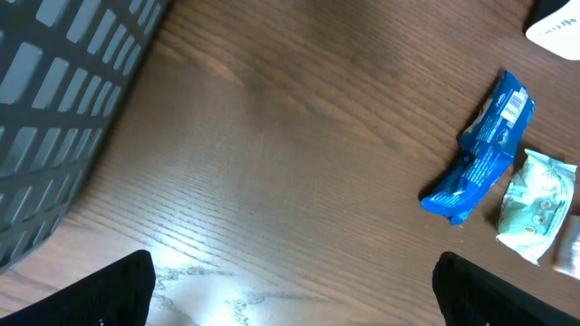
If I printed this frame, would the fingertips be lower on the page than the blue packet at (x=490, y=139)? yes
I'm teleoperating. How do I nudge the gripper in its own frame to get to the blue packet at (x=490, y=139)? right by 20.5 cm, then down by 3.7 cm, then forward by 21.0 cm
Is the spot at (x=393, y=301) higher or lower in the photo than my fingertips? lower
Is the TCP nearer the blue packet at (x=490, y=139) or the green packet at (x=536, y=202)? blue packet
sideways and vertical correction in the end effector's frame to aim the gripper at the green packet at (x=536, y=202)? right by 27.5 cm, then down by 11.0 cm
